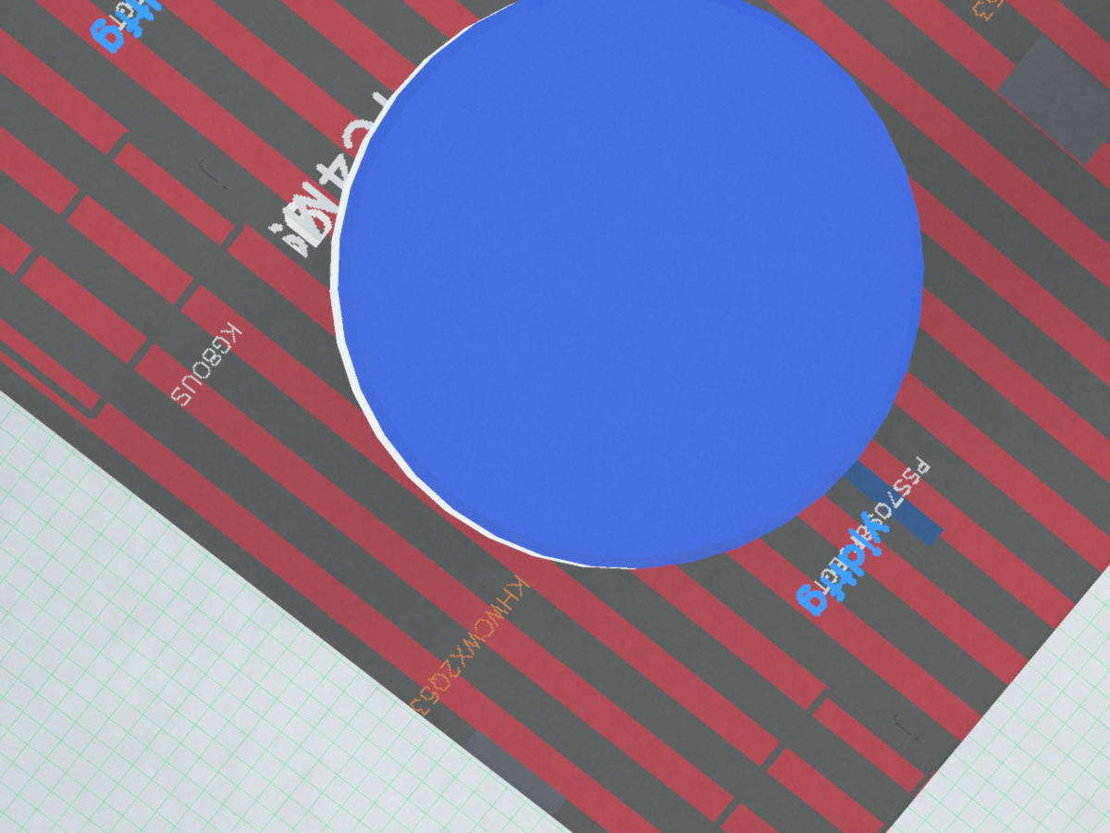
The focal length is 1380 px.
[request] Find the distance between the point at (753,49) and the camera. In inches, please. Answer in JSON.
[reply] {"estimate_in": 7.3}
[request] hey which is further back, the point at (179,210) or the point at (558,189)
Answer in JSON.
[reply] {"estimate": "point at (179,210)"}
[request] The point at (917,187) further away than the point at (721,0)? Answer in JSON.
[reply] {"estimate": true}
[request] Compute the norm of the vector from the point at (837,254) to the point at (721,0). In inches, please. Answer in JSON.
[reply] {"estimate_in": 1.5}
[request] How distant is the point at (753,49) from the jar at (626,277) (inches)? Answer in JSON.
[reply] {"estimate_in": 1.4}
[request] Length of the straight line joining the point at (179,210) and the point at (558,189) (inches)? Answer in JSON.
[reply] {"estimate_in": 6.4}
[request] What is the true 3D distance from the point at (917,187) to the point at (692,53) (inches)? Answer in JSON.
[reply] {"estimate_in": 6.1}
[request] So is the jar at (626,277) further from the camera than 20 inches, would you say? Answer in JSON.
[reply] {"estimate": false}
